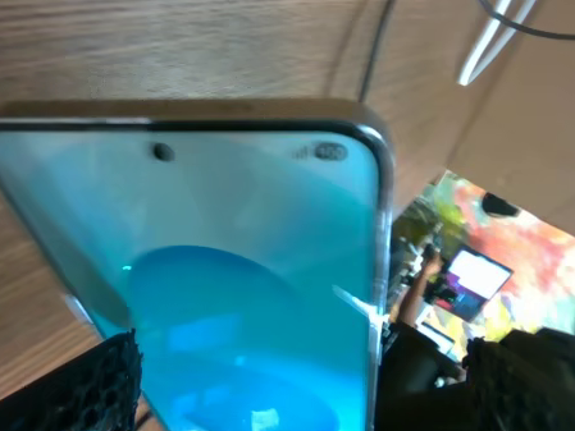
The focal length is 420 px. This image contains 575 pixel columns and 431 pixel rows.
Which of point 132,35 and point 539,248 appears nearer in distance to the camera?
point 132,35

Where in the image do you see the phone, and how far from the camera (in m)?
(222, 261), 0.082 m

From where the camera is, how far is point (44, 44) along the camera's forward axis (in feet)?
0.29

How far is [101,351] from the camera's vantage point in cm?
8.3

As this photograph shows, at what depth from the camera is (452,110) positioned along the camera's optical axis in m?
0.53

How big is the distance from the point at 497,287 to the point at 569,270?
0.38 metres

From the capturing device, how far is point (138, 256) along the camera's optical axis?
87mm

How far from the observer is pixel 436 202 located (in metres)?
2.48

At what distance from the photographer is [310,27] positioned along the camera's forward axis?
16.0 cm

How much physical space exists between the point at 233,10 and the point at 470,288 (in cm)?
259.1

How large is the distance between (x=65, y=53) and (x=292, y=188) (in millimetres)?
62

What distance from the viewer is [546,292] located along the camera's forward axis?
90.30 inches

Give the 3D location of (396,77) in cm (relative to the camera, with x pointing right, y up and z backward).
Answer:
(7.3, 9.3, -27.4)

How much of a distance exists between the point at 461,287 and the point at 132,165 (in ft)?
8.65

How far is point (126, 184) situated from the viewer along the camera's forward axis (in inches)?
3.01

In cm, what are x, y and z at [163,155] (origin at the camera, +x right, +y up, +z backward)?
(-2.0, 1.0, -7.0)

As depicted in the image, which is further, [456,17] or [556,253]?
[556,253]

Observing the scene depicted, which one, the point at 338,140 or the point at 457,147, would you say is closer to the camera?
the point at 338,140
